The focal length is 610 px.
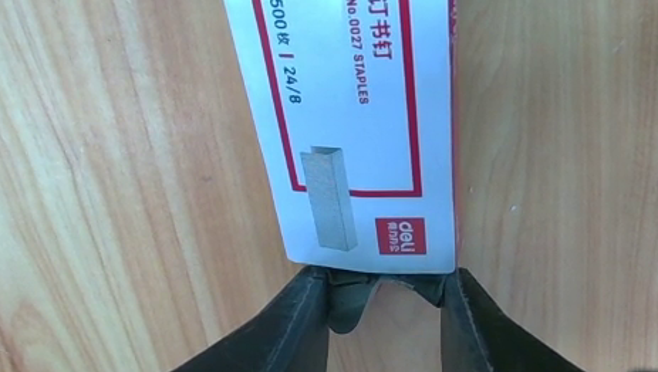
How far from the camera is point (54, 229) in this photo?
145 mm

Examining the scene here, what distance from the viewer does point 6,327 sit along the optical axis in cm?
15.3

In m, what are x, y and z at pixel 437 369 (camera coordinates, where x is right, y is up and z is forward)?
(0.030, -0.050, 0.163)

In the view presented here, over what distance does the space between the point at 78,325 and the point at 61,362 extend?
0.012 meters

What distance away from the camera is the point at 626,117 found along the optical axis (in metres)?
0.141

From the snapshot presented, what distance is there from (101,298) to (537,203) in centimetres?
10.9

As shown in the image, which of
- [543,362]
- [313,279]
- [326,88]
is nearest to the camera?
[543,362]

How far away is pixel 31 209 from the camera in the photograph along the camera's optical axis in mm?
143

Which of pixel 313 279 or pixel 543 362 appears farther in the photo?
pixel 313 279

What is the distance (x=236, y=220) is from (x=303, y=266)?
2.0 centimetres

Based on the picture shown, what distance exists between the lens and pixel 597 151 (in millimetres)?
143

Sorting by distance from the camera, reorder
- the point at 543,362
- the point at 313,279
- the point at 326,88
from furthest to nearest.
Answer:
the point at 313,279 > the point at 326,88 > the point at 543,362

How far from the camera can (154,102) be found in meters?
0.136

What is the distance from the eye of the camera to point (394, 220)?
123 mm

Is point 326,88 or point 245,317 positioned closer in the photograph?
point 326,88

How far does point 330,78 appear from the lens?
0.107m

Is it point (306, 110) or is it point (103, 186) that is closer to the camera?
point (306, 110)

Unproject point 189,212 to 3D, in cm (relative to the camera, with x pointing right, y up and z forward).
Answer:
(-3.2, -0.6, 14.5)

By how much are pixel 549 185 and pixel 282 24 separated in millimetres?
79

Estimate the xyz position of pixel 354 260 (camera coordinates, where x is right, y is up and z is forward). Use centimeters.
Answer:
(0.6, -1.6, 13.2)

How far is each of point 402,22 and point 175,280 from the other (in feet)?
0.285

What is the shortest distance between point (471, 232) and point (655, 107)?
0.053 m

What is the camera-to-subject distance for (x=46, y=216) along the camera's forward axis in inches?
5.68
